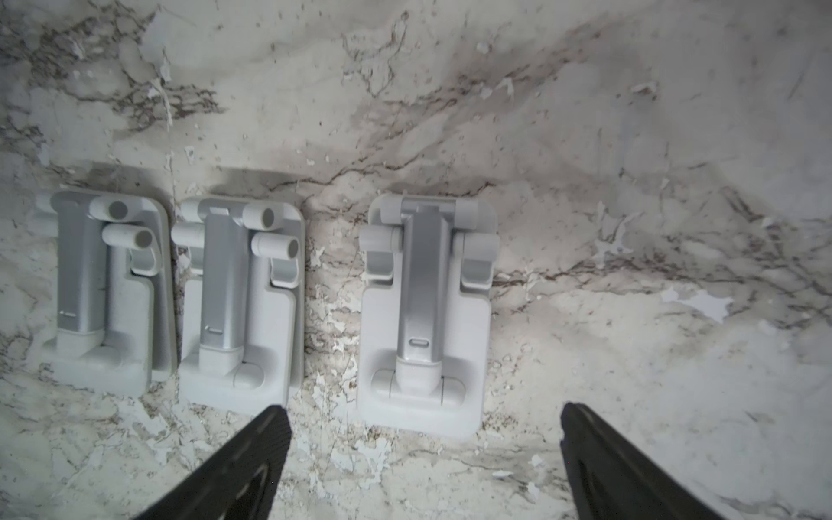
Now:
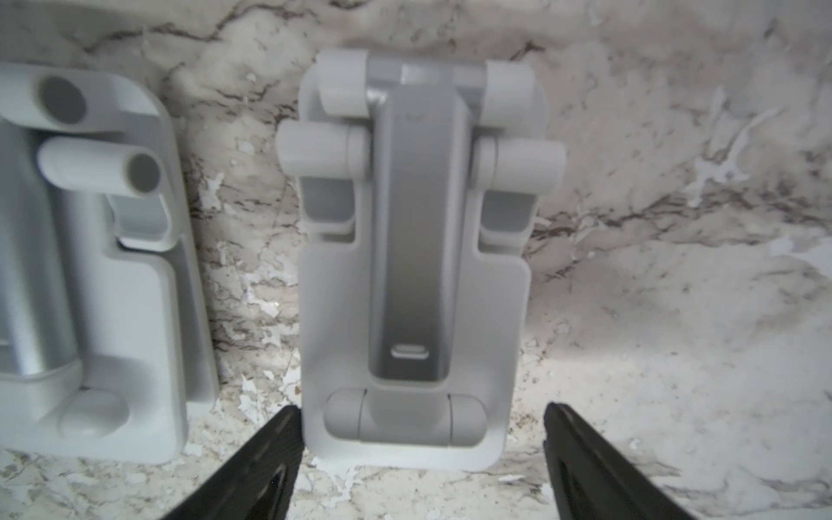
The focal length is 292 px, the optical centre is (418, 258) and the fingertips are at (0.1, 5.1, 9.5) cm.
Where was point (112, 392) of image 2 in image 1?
[257, 365]
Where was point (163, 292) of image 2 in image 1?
[290, 310]
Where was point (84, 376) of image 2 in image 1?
[244, 355]
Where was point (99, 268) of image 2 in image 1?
[261, 296]
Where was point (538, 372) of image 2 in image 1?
[513, 381]
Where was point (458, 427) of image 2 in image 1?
[446, 395]
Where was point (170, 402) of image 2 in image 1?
[283, 376]
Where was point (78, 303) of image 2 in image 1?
[248, 314]
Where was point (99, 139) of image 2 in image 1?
[273, 232]
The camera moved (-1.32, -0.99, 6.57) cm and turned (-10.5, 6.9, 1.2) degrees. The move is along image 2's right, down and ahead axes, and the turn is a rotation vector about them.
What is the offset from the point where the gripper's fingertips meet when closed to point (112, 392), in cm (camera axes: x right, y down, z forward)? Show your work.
Same point in image 1: (257, 365)
Lens distortion: small
Corrected for the turn = (257, 365) rotated by (10.5, -6.9, -1.2) degrees = (220, 317)
Shift in x = 220 - 112 = 108 px
Pixels from centre = 220 - 418 = -198 px
Depth = (focal length * move right - pixels from centre * move ahead) / shift = (292 * (-1.32) - (-198) * 6.57) / 108 = (-385.44 - (-1300.86)) / 108 = 915.42 / 108 = 8.5 cm
Right of the camera ≈ -8.9 cm
Down from the camera ≈ 3.6 cm
Offset = (right, down, depth) - fingertips = (-8.9, 3.6, 8.5) - (0.1, 5.1, 9.5) = (-9.0, -1.5, -1.0) cm
Would the fingertips close on that exact spot? no
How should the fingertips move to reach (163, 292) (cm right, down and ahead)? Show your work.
Same point in image 1: (290, 310)
Lens distortion: small
Corrected for the turn = (290, 310) rotated by (10.5, -6.9, -1.2) degrees = (249, 261)
Shift in x = 249 - 163 = 86 px
Pixels from centre = 249 - 418 = -169 px
Depth = (focal length * move right - pixels from centre * move ahead) / shift = (292 * (-1.32) - (-169) * 6.57) / 86 = (-385.44 - (-1110.33)) / 86 = 724.89 / 86 = 8.4 cm
Right of the camera = (x - centre x) * depth / focal length = (163 - 418) * 8.4 / 292 = -7.3 cm
Down from the camera = (y - centre y) * depth / focal length = (292 - 258) * 8.4 / 292 = 1.0 cm
Offset = (right, down, depth) - fingertips = (-7.3, 1.0, 8.4) - (0.1, 5.1, 9.5) = (-7.4, -4.1, -1.1) cm
Would the fingertips close on that exact spot? no
